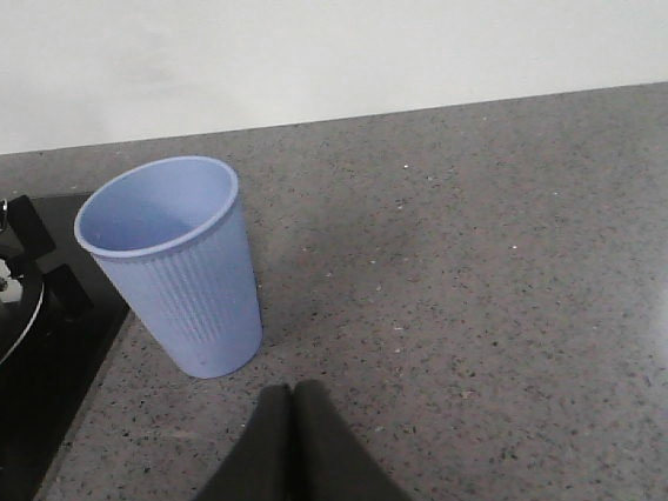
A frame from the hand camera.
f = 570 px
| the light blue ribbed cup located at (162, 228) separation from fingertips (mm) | 230 |
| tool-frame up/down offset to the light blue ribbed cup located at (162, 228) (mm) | down: 22 |
